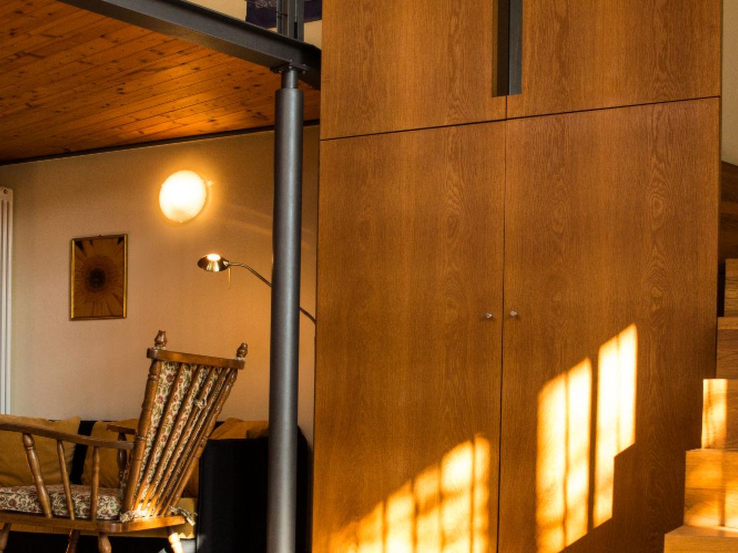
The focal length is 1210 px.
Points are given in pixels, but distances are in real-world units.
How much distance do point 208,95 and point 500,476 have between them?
7.47ft

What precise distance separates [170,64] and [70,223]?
204 cm

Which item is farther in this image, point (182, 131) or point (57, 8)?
point (182, 131)

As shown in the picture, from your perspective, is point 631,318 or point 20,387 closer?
point 631,318

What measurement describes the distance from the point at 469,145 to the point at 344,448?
127 centimetres

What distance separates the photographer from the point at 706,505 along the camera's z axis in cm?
350

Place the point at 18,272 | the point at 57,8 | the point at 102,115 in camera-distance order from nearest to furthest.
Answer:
1. the point at 57,8
2. the point at 102,115
3. the point at 18,272

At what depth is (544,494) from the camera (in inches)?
173

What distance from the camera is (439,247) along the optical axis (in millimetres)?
4642

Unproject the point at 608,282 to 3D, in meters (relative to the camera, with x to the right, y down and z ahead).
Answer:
(0.85, 0.02, 4.37)

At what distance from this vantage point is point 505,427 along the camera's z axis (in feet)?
14.7

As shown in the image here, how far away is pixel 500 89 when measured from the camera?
4.62m

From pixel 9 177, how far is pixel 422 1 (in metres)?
3.39

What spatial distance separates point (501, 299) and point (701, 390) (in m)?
0.78

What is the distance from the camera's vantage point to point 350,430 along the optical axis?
4727 mm

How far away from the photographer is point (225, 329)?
6.20 metres

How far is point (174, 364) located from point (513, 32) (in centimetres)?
179

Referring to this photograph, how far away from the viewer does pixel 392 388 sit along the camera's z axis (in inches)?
184

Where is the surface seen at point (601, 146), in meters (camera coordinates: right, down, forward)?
(0.84, -0.47, 4.42)

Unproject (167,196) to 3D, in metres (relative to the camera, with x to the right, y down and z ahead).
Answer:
(-1.03, -0.41, 6.14)

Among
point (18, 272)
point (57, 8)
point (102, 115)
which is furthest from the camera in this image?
point (18, 272)

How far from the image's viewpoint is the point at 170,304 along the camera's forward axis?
21.0 ft

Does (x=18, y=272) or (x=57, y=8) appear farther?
(x=18, y=272)
